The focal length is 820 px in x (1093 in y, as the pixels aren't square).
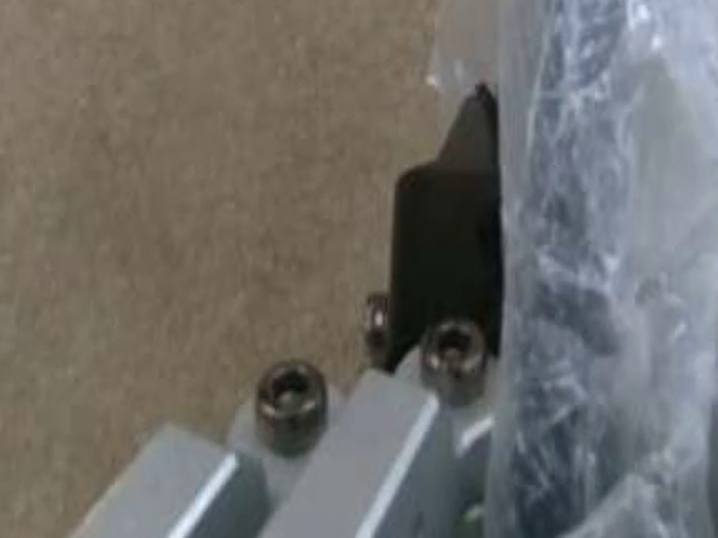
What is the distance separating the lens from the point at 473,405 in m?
0.103

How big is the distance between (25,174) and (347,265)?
0.176 m

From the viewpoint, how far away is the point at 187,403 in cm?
41.5

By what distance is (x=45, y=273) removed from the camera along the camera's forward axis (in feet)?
1.422

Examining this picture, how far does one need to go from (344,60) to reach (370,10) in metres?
0.030

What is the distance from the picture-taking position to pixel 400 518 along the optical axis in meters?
0.085

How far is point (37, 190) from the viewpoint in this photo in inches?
17.54

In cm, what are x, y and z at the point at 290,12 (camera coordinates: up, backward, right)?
(11.3, -47.4, -3.9)

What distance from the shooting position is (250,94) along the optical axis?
1.508 ft

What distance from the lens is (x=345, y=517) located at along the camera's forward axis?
0.080 metres

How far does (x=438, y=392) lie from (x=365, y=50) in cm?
37.8

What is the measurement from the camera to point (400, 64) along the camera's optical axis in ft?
1.521

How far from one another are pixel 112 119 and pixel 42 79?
45 mm

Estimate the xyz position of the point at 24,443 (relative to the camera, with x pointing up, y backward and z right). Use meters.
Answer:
(-0.061, -0.412, -0.158)

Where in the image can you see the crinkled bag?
(652, 2)
